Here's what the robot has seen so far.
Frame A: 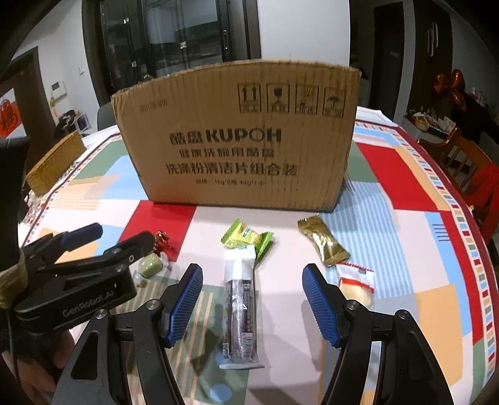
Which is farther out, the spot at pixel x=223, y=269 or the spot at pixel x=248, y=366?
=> The spot at pixel x=223, y=269
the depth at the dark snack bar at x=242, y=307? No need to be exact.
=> 13 cm
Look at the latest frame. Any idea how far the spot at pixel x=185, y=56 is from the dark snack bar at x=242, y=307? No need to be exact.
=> 357 cm
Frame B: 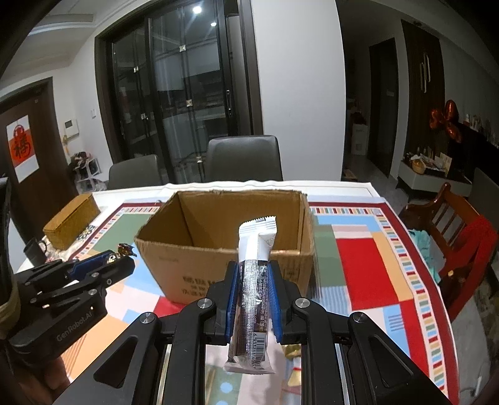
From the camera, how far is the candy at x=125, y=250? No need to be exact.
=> 15 cm
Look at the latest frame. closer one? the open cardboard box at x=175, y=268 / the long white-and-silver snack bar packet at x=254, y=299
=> The long white-and-silver snack bar packet
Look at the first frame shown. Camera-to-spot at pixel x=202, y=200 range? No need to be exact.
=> 22 cm
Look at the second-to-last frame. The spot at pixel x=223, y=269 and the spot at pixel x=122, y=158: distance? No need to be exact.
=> 38 cm
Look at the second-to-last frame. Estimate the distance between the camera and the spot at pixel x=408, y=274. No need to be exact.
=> 14 cm
